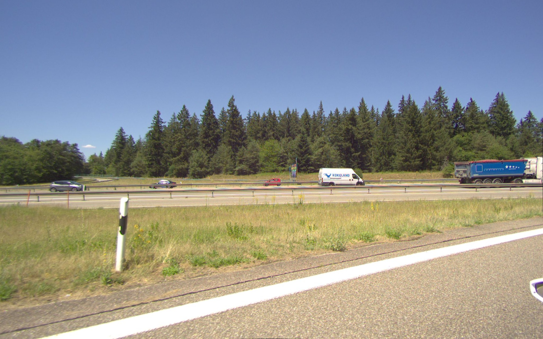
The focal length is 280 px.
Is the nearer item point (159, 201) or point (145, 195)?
point (159, 201)

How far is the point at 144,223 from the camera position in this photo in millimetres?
8035

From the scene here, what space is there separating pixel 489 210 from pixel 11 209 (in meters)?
21.1

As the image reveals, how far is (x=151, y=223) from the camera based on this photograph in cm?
817

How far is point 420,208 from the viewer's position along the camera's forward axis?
11.1m

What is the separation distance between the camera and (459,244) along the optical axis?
18.7 feet

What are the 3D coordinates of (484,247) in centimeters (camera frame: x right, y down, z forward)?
(418, 146, 553)

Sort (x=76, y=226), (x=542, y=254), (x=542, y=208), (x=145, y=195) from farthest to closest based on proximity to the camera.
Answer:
(x=145, y=195) → (x=542, y=208) → (x=76, y=226) → (x=542, y=254)

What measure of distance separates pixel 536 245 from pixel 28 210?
60.8 ft

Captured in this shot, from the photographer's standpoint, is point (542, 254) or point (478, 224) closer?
point (542, 254)

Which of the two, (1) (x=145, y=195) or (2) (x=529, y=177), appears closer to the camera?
(1) (x=145, y=195)

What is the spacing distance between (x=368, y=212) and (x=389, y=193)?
59.9 feet

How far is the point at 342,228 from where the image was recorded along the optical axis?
6176 mm

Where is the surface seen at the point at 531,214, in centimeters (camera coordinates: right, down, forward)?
(948, 151, 1024)

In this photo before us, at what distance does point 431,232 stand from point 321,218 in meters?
3.02

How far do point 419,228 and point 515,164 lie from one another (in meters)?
42.1

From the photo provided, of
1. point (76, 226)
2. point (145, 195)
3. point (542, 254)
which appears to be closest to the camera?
point (542, 254)

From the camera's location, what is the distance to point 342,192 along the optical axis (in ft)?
93.0

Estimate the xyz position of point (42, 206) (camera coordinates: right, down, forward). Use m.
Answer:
(-11.75, 1.73, 14.16)

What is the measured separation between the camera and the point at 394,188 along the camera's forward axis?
3367cm

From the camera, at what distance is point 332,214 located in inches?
375

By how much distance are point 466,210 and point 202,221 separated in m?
9.65

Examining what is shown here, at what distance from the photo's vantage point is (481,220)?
8666 millimetres
